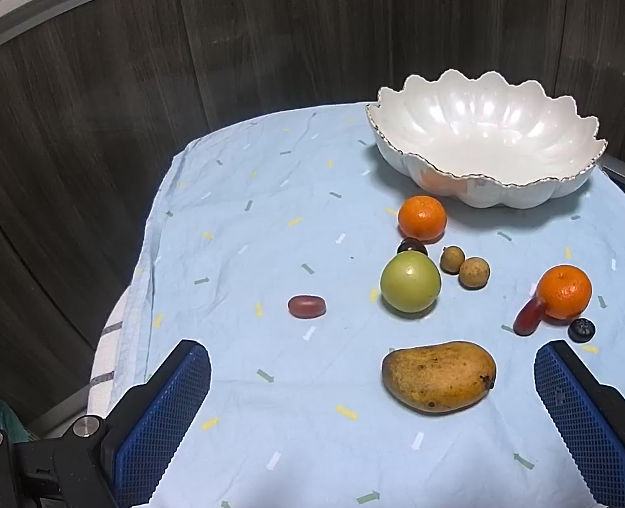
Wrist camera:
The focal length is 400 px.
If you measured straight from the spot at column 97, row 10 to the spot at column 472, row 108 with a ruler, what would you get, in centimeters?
56.0 cm.

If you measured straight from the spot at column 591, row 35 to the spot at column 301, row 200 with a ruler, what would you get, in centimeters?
49.5 cm.

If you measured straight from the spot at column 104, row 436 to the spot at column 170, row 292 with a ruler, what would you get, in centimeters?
30.1 cm.

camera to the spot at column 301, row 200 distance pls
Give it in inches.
17.1 in.

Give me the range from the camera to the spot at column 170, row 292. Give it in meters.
0.358 m.

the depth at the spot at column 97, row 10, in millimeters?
417 mm.

